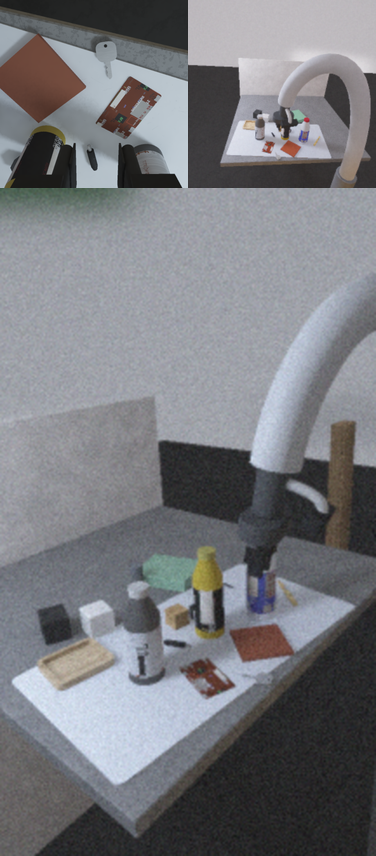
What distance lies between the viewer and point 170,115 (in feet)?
0.96

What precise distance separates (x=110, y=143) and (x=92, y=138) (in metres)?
0.03

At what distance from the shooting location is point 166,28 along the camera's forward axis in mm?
1104

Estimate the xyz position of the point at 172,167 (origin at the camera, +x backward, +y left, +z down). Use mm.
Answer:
(-335, -127, 119)

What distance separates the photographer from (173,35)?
3.674 ft

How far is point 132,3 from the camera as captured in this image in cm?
106.0

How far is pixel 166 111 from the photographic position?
0.29 m

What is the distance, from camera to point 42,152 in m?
0.26

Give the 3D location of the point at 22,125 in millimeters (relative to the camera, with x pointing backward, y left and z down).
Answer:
(-307, 102, 44)

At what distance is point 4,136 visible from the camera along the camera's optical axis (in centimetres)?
31.7

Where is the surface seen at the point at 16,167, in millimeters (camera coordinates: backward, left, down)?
(-242, 86, 82)

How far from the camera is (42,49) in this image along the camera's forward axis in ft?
0.83

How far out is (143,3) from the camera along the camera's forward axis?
41.61 inches
